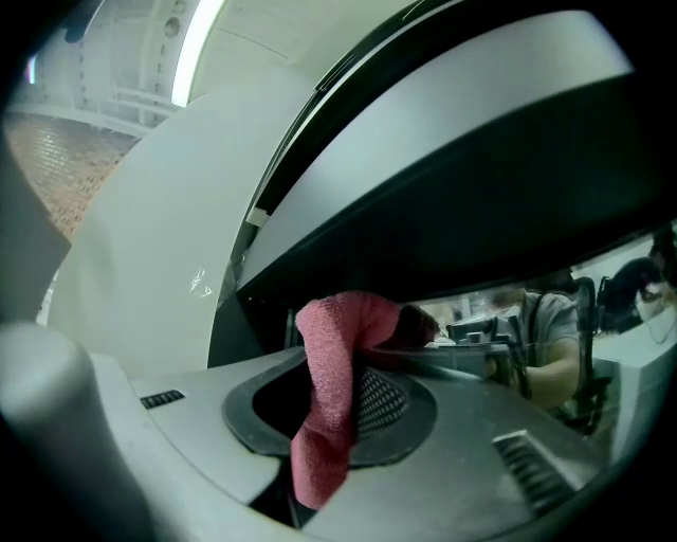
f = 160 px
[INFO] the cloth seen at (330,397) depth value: 0.07 m
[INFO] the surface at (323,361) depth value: 0.08 m
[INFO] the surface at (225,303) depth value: 0.18 m
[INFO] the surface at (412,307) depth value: 0.11 m
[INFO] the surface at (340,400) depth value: 0.07 m
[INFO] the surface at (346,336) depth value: 0.08 m
